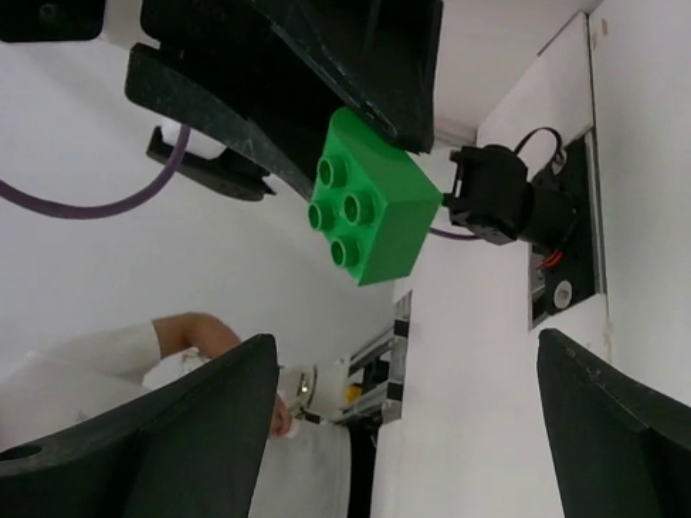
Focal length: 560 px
Input: How far would the fingers have to move in a straight line to touch the green brick?
Output: 3.8 cm
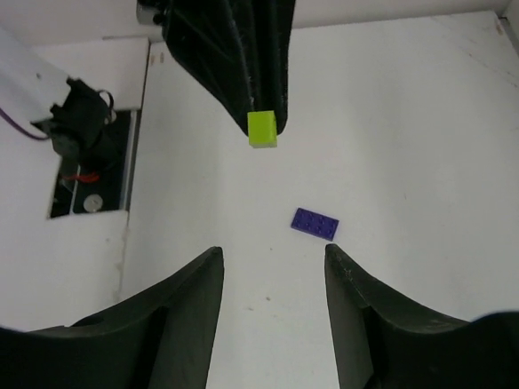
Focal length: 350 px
Input: How far would the fingers have to move in a straight line to touch the purple lego?
Output: 36.5 cm
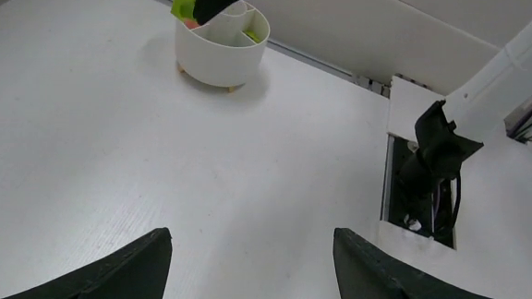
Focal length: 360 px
Input: How far would the fingers have to move in a straight line to touch the lime green lego located at (184, 2)?
Output: 18.7 cm
